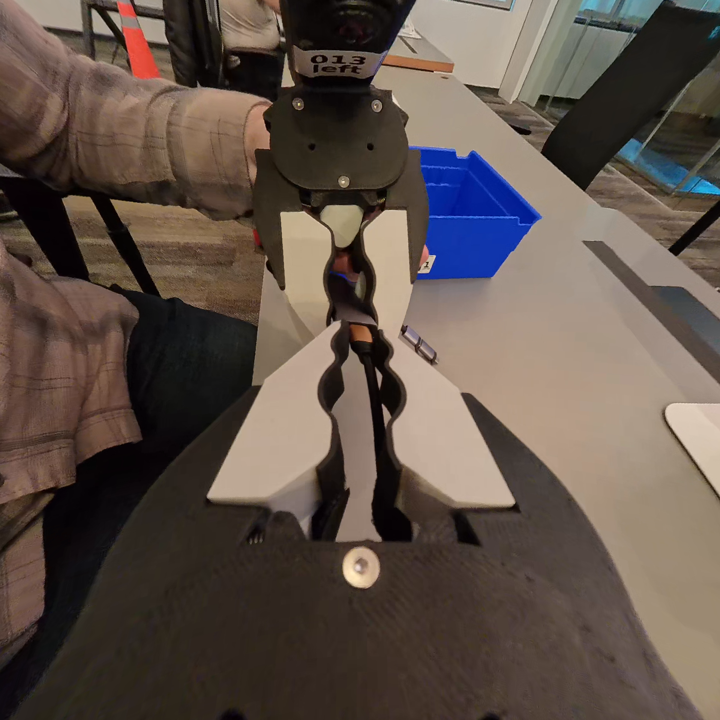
So which is further, point 383,357 or point 17,249?
Answer:
point 17,249
What margin of depth does point 246,41 have over point 71,88? Round it.
Answer:
127 cm
how about point 450,135, is it farther than 40 cm from the camera
Reply YES or NO.
Answer:
YES
How far is point 71,88 to point 383,357? Round it.
Answer:
38 cm
